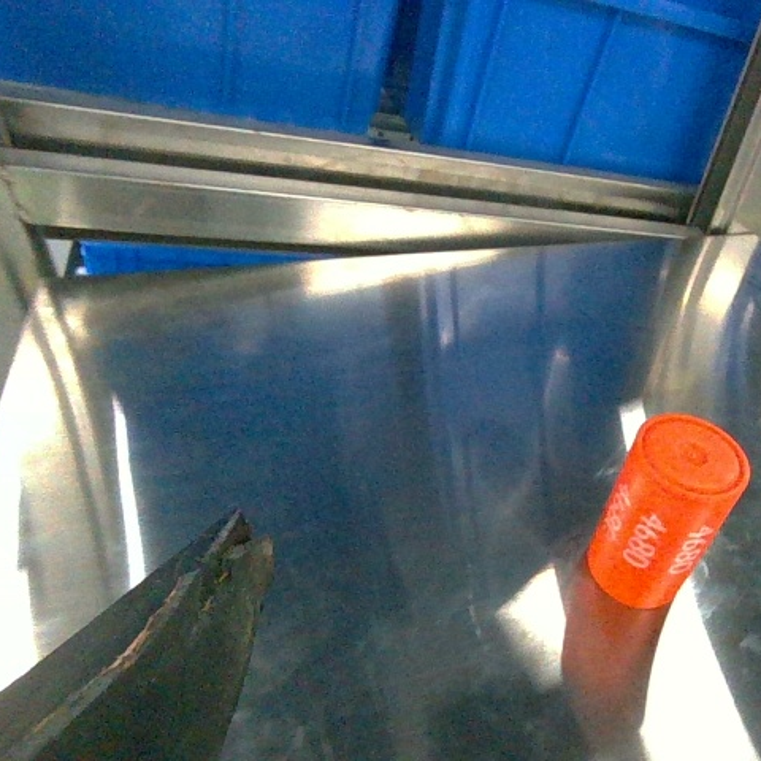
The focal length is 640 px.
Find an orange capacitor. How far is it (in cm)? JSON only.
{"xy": [685, 474], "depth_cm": 25.0}
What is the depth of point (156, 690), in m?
0.072
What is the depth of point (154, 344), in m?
0.401
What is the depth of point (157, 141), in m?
0.461
